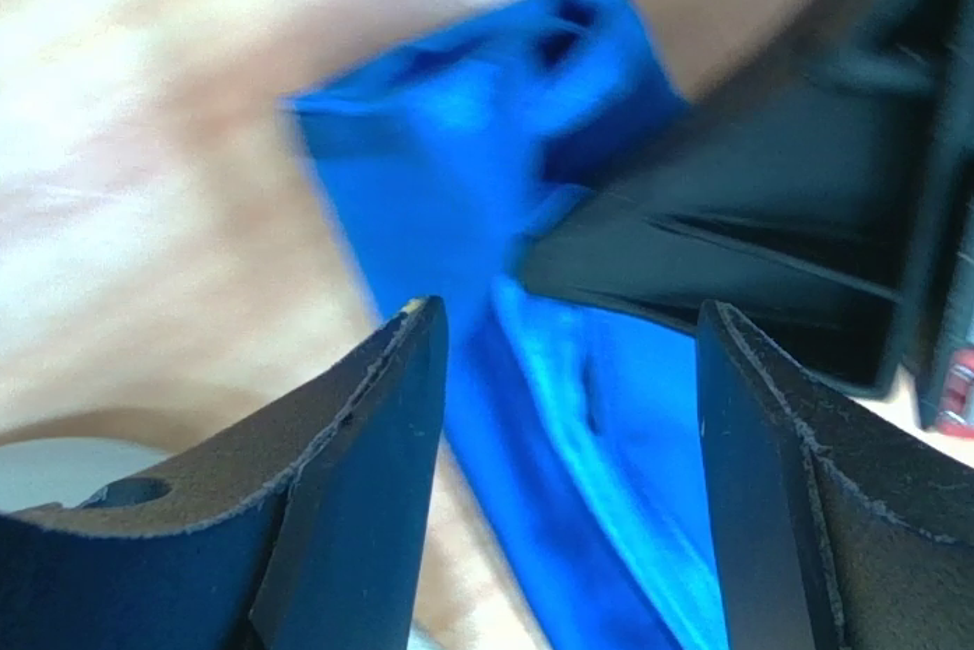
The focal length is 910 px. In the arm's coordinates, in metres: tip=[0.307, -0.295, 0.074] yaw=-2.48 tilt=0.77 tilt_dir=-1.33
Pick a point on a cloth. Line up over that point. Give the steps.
Cloth: at (460, 133)
Where the gripper would land: (486, 259)
Offset right in the picture ≈ -0.008 m
Offset up in the picture ≈ 0.028 m
Picture right, in the arm's axes = (cos(yaw), sin(yaw)) = (cos(-2.48), sin(-2.48)) = (-0.789, -0.614)
Picture up, in the arm's axes = (-sin(yaw), cos(yaw)) = (0.614, -0.789)
Move = offset right × picture right + offset up × picture up = -0.008 × (-0.789, -0.614) + 0.028 × (0.614, -0.789) = (0.024, -0.017) m
New position = tip + move = (0.307, -0.295) + (0.024, -0.017) = (0.331, -0.312) m
Distance to move = √(0.024² + (-0.017)²) = 0.029 m
Lined up before the move (within 0.02 m)? 0.029 ≥ 0.02, so no
